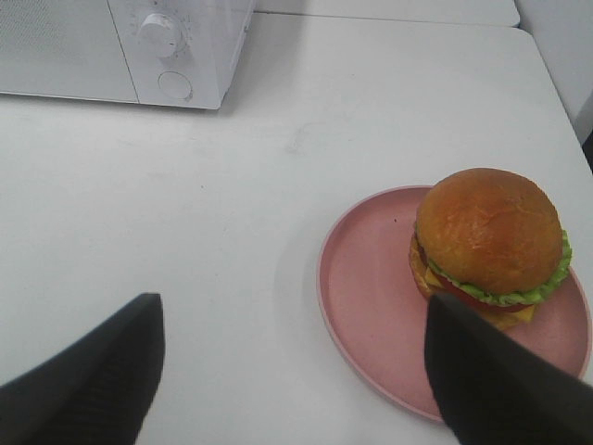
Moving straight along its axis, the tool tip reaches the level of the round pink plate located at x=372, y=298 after 0.221 m.
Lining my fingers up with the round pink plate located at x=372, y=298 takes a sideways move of 0.066 m to the right.
